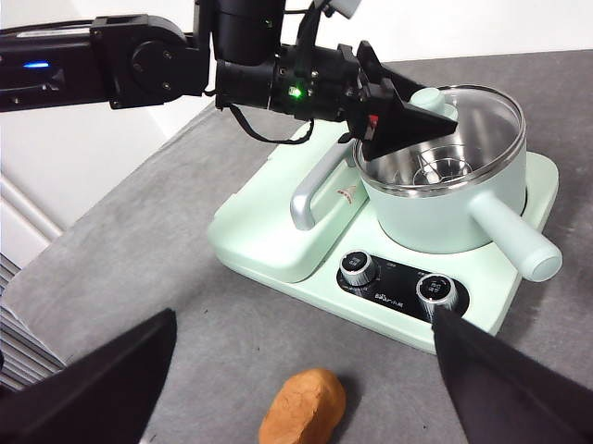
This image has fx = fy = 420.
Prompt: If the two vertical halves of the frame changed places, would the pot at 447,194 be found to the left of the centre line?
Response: yes

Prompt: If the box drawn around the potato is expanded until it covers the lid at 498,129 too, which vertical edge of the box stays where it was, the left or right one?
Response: left

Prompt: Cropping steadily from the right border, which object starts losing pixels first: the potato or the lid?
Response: the lid

